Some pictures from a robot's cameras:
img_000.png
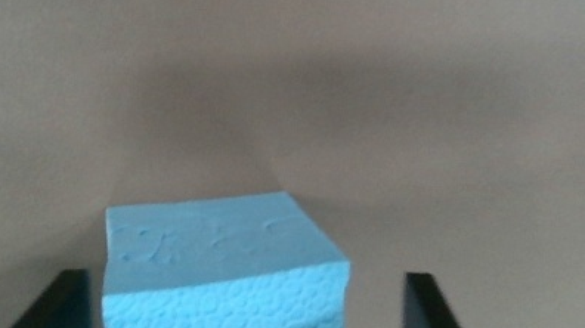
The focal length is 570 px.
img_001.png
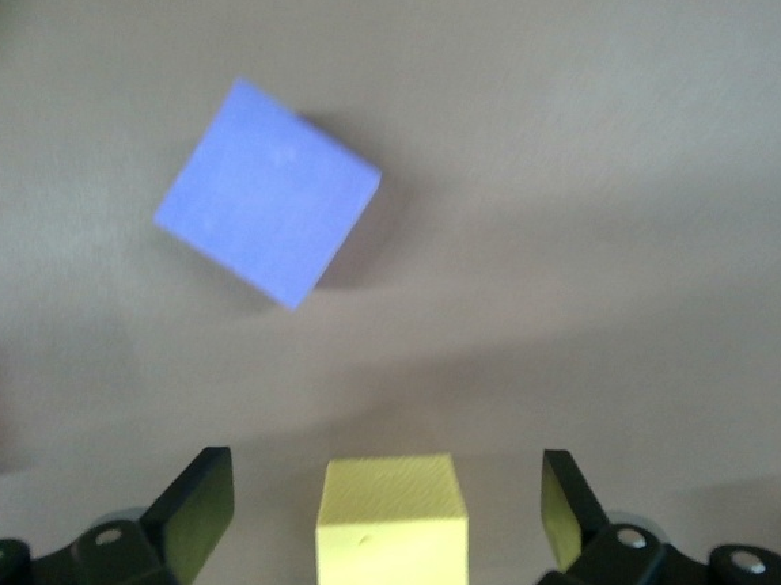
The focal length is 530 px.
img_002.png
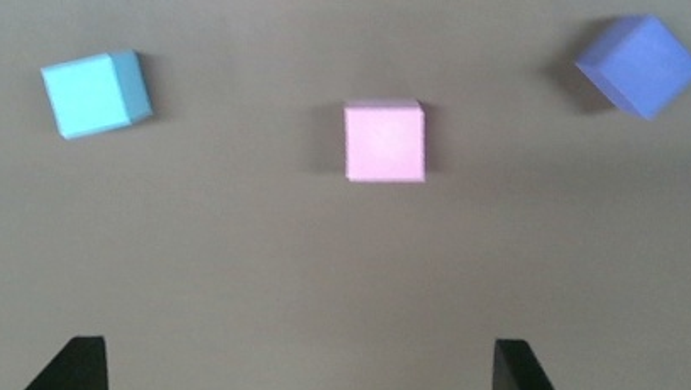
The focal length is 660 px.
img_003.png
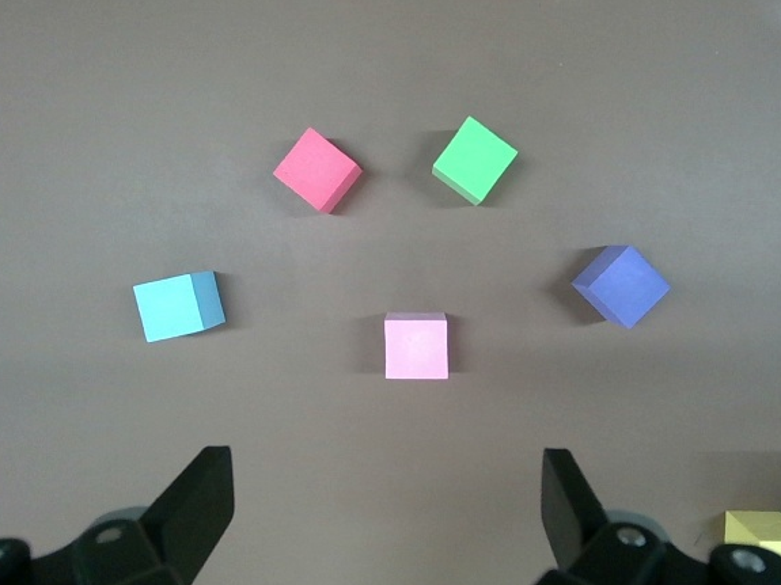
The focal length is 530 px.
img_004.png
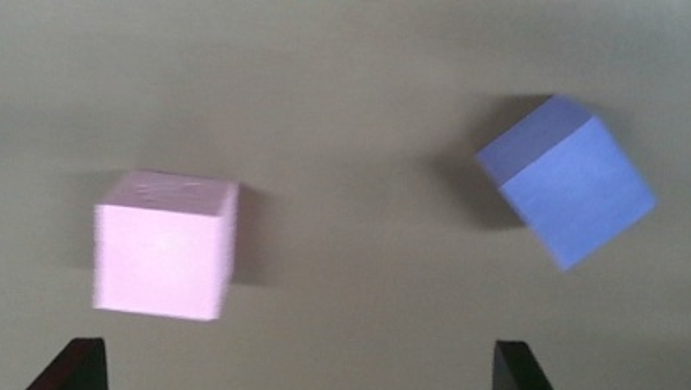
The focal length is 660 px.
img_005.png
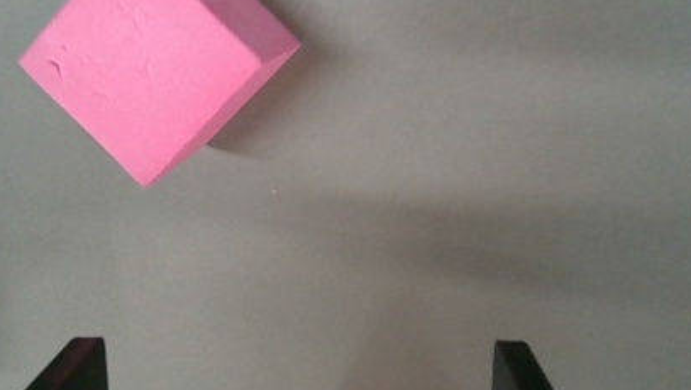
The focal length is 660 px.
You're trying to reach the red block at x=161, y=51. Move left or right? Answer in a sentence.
Horizontally, the red block at x=161, y=51 is offset from the gripper to the left.
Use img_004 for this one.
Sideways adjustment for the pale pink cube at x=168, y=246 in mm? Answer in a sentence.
The side-to-side move that centers the gripper on the pale pink cube at x=168, y=246 is 80 mm to the left.
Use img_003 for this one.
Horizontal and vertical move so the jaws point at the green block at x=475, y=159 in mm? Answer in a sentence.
Along its own axes, the gripper should go toward the green block at x=475, y=159 by 64 mm to the right and 148 mm up.
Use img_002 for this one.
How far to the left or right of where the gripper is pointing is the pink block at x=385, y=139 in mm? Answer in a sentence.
Measured sideways from the fingers, the position of the pink block at x=385, y=139 is 46 mm to the right.
